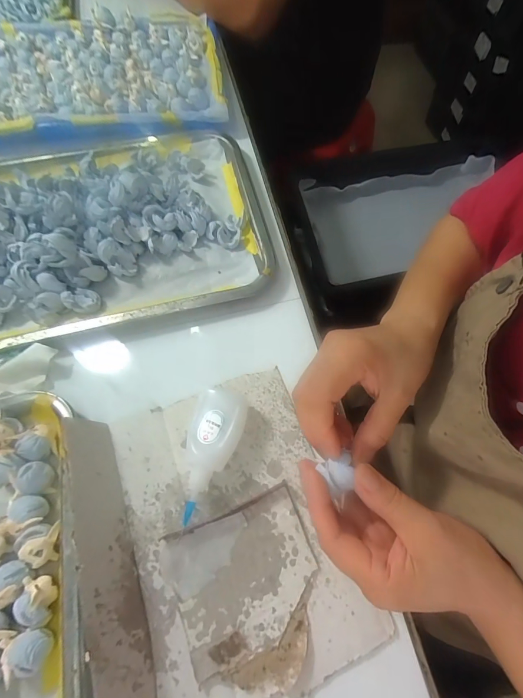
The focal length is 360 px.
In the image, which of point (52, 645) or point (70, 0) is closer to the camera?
point (52, 645)

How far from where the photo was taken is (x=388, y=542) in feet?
0.72

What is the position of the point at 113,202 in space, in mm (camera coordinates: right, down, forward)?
(-151, -155, 405)

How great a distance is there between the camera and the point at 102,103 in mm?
503

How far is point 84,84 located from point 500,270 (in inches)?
22.34

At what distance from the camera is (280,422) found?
31.7 centimetres

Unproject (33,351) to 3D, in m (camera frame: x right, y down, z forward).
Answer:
(-0.200, 0.003, 0.354)

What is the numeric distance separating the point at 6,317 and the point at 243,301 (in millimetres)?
225

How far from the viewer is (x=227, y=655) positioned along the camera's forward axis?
24.5cm

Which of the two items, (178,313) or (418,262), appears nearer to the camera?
(418,262)

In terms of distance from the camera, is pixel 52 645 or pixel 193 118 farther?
pixel 193 118

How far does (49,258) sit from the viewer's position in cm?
37.7

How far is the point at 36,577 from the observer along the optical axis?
27.6 centimetres

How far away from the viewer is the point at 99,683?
215 millimetres

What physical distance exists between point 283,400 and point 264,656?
0.18m

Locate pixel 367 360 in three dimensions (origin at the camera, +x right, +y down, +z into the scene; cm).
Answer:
(7.0, 0.7, 22.0)

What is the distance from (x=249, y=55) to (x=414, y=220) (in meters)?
0.50

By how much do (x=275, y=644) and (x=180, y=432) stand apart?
0.568ft

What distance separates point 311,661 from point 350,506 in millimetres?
106

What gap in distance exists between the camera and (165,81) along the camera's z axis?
1.679 feet

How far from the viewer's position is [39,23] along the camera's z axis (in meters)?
0.57

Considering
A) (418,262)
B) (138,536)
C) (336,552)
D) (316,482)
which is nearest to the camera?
(336,552)

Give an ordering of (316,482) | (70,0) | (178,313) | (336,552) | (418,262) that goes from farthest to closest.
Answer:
1. (70,0)
2. (178,313)
3. (418,262)
4. (316,482)
5. (336,552)
